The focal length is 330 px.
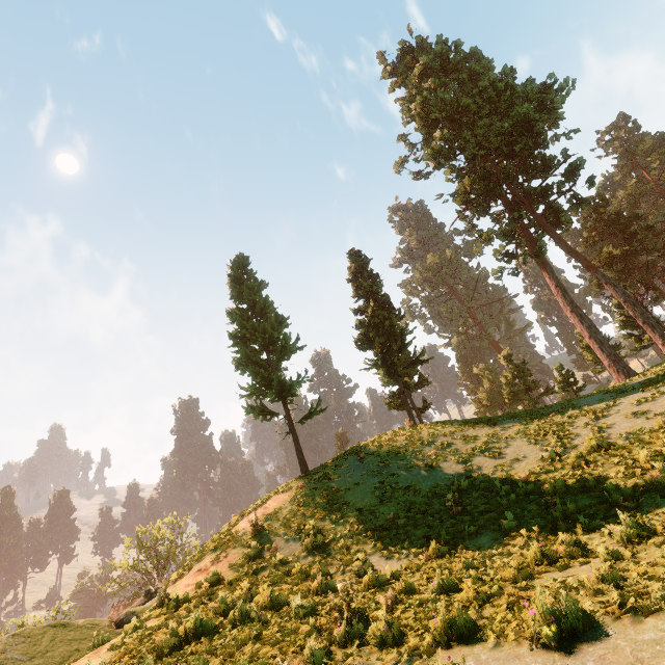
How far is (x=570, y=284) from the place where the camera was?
76000 millimetres

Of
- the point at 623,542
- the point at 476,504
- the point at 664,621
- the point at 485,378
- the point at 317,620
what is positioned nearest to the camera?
the point at 664,621

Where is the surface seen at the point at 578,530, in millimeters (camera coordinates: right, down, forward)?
(5627, 4532, 7613)

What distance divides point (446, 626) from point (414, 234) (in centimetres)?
7332

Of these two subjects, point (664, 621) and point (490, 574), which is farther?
point (490, 574)

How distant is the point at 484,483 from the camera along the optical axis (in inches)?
487

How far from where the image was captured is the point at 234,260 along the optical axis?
82.8 ft

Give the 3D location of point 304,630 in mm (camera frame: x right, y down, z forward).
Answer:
(-522, 5648, 6309)

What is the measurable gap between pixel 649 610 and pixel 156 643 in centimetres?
813

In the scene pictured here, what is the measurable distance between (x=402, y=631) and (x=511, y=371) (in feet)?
113

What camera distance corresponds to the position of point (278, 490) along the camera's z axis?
17562 mm

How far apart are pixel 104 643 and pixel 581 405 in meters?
20.1

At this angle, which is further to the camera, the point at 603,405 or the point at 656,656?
the point at 603,405

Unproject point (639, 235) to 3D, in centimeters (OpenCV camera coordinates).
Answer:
(3420, -1082, 3703)

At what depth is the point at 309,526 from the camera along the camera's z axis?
42.5ft

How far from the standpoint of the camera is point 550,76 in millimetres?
27938

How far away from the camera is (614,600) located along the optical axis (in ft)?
14.1

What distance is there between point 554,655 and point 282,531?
11.2 meters

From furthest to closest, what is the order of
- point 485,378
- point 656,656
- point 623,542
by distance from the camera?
point 485,378 > point 623,542 > point 656,656

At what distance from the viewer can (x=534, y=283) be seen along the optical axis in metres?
78.4

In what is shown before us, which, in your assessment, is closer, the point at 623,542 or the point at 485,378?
the point at 623,542

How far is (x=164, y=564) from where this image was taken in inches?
1677

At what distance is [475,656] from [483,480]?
9.35 metres
